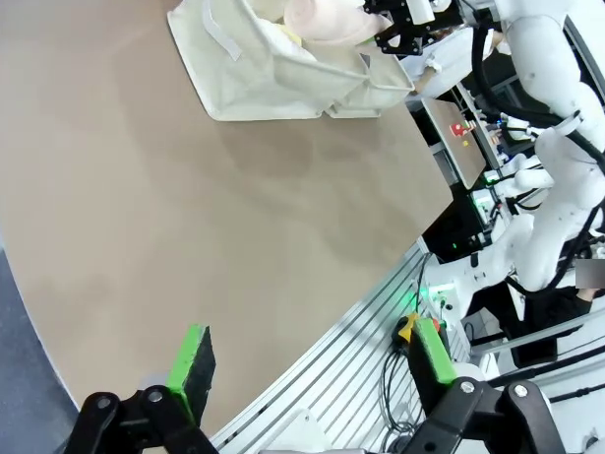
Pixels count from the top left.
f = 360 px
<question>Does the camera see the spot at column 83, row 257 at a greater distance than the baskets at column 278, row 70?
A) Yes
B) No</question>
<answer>B)</answer>
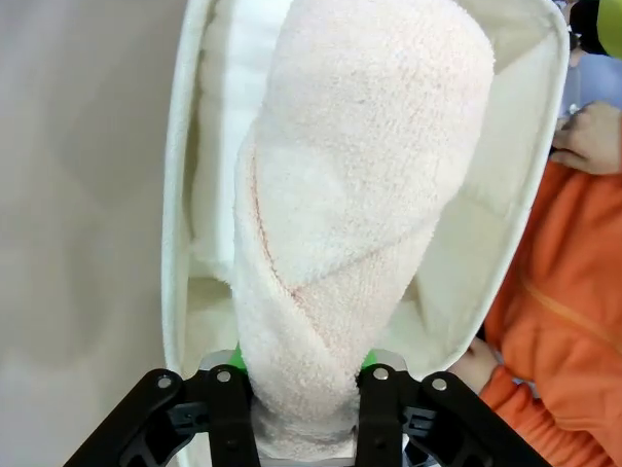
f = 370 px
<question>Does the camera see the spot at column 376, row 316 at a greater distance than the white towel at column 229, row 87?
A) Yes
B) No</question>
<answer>B)</answer>
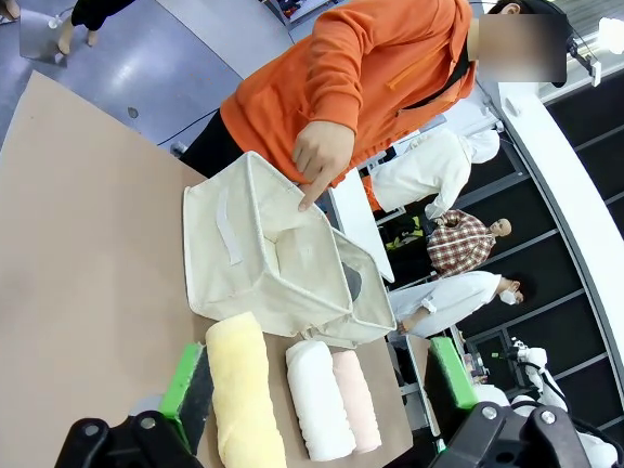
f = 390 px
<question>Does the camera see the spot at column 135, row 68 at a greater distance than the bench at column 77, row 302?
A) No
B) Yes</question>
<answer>B)</answer>
